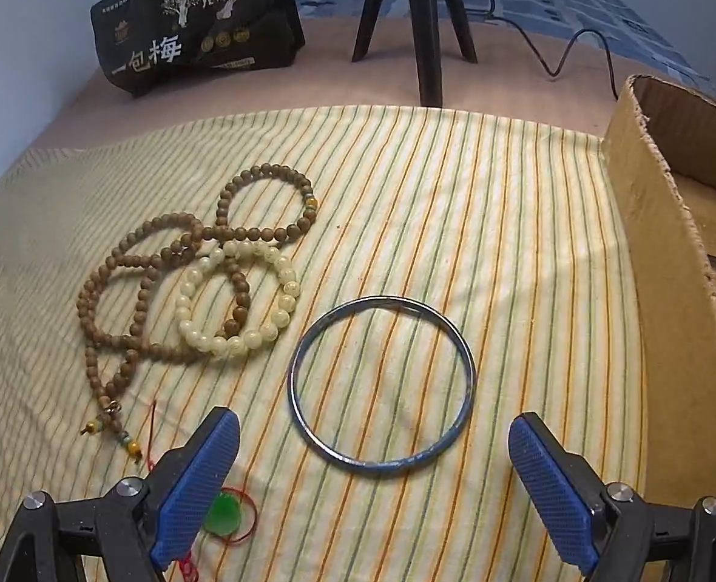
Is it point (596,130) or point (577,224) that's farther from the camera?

point (596,130)

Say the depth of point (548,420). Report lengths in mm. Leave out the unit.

121

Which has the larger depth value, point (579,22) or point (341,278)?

point (579,22)

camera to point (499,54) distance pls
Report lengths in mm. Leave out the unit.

306

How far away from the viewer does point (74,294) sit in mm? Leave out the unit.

184

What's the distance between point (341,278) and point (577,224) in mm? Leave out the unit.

125

